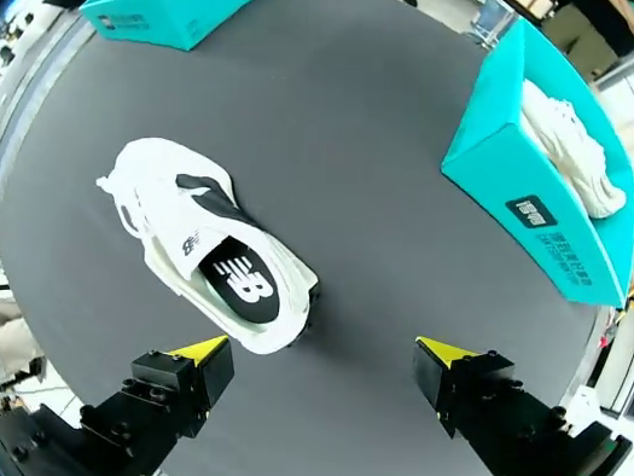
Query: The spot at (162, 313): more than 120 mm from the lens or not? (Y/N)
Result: Y
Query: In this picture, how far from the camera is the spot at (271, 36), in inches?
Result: It's 11.6 in away.
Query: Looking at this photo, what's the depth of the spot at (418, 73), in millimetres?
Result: Its depth is about 298 mm.
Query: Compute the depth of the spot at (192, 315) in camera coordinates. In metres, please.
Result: It's 0.266 m away.
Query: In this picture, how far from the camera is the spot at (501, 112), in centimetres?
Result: The spot at (501, 112) sits about 17.0 cm away.
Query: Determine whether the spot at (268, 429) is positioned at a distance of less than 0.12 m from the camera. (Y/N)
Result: N
